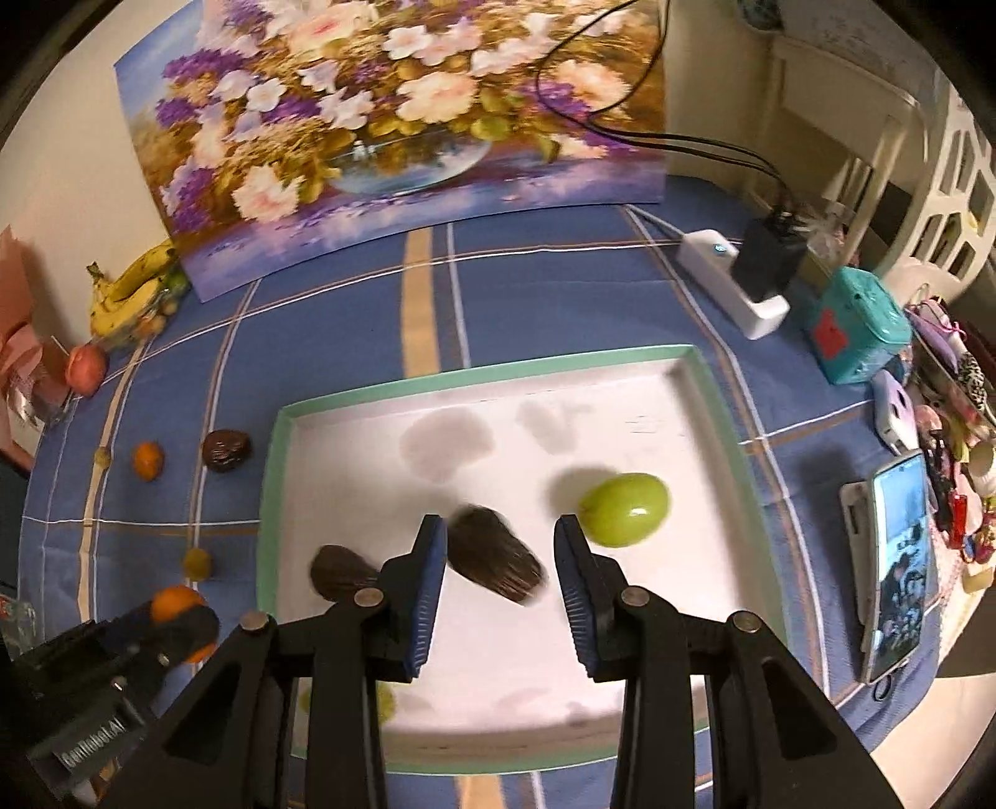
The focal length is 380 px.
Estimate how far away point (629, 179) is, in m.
0.339
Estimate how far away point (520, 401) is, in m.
0.253
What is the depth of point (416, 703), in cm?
17.0
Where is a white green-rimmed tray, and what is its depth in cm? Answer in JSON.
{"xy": [516, 439], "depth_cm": 24.1}
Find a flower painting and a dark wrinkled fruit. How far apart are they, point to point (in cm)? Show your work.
Flower painting: at (295, 130), depth ≈ 25.2 cm
Dark wrinkled fruit: at (485, 551), depth ≈ 18.5 cm
Offset across the image ≈ 40.5 cm
Depth offset = 25.2 - 18.5 = 6.7 cm
Distance = √(offset across the image² + depth offset²) = √(40.5² + 6.7²) = 41.1 cm
